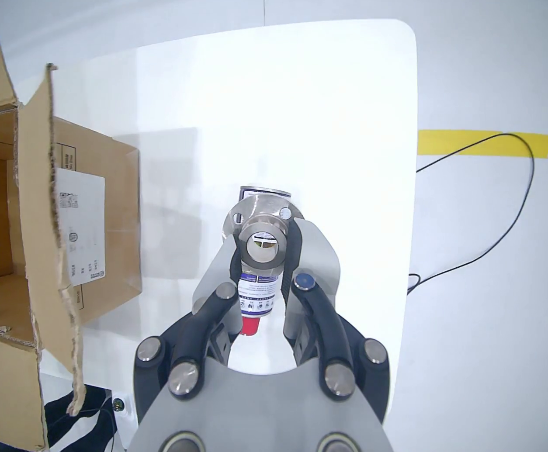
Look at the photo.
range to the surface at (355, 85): 11 inches
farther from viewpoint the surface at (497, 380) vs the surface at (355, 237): The surface at (497, 380)
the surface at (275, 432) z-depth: 2 inches
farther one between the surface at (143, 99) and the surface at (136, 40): The surface at (136, 40)
